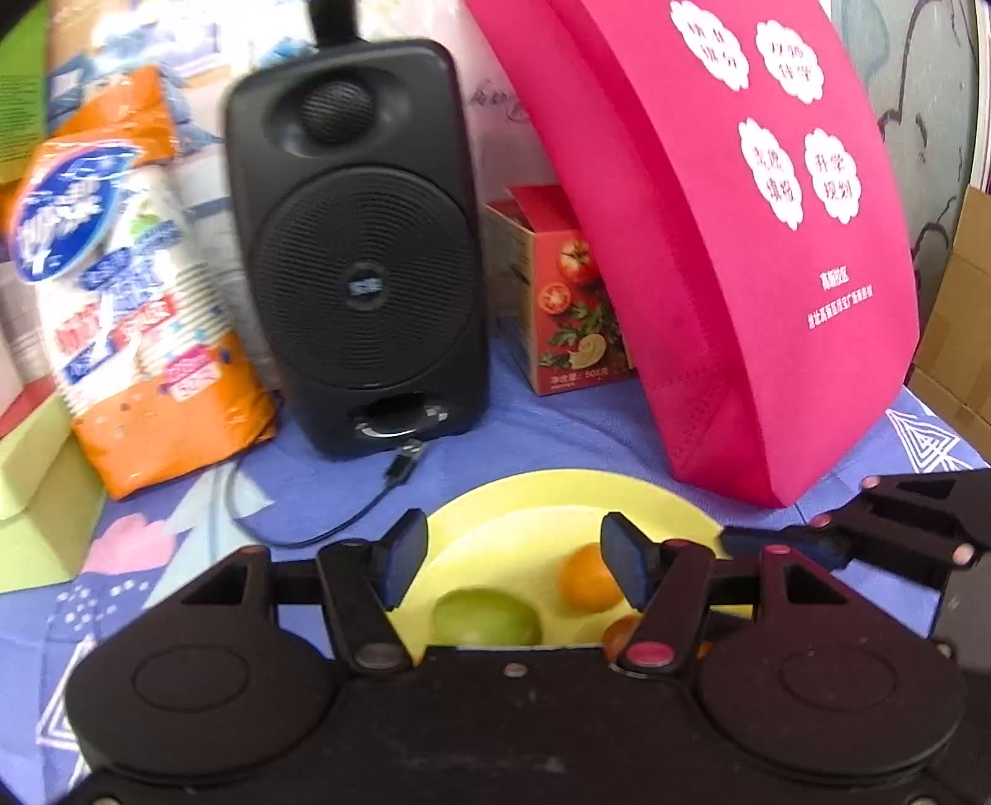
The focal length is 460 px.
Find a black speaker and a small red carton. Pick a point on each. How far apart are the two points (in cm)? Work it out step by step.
Black speaker: pixel (349, 160), depth ≈ 18.0 cm
Small red carton: pixel (555, 317), depth ≈ 27.9 cm
Gap across the image ≈ 11.6 cm
Depth gap = 27.9 - 18.0 = 9.9 cm
Distance = sqrt(gap across the image^2 + depth gap^2) = sqrt(11.6^2 + 9.9^2) = 15.3 cm
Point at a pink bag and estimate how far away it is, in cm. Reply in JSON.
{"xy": [713, 143], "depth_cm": 19.0}
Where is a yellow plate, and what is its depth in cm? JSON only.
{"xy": [507, 535], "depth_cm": 22.8}
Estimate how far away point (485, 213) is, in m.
0.315
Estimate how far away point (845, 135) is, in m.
0.243
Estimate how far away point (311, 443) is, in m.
0.265
